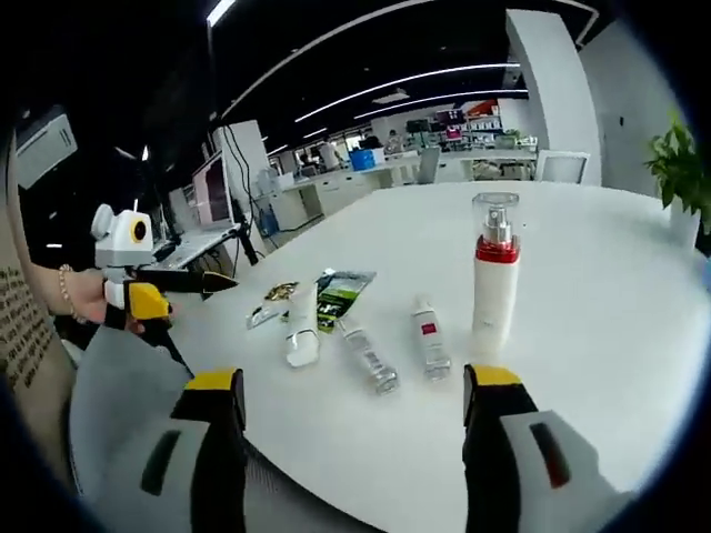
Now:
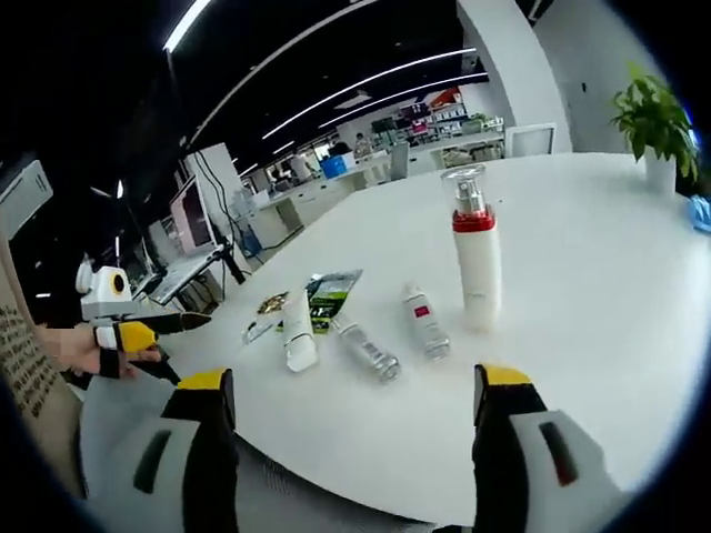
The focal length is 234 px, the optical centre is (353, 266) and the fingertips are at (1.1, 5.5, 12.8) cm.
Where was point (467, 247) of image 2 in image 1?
[485, 275]
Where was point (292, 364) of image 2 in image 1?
[292, 359]
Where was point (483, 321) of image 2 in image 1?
[489, 348]
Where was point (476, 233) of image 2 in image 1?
[497, 264]
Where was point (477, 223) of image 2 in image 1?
[500, 254]
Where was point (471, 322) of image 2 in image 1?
[476, 347]
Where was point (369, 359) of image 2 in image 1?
[369, 368]
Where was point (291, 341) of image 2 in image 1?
[294, 335]
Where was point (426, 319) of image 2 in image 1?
[432, 337]
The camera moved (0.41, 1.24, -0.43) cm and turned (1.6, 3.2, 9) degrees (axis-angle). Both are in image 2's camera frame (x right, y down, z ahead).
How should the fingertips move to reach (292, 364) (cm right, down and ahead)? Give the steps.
In image 1: (292, 359)
Lens distortion: too large to triangulate
Estimated depth ≈ 26.7 cm
Right of the camera ≈ -7.5 cm
Down from the camera ≈ 12.4 cm
From the fingertips = (right, down, depth) − fingertips = (-7.5, 12.4, 26.7) − (1.1, 5.5, 12.8) = (-8.6, 6.9, 13.9) cm
Would closing now pinch that exact spot? no
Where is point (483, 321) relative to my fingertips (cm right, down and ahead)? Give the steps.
In image 1: (489, 348)
Lens distortion: too large to triangulate
Estimated depth ≈ 21.3 cm
Right of the camera ≈ 13.7 cm
Down from the camera ≈ 5.8 cm
From the fingertips = (right, down, depth) − fingertips = (13.7, 5.8, 21.3) − (1.1, 5.5, 12.8) = (12.6, 0.3, 8.5) cm
Would closing now pinch that exact spot? no
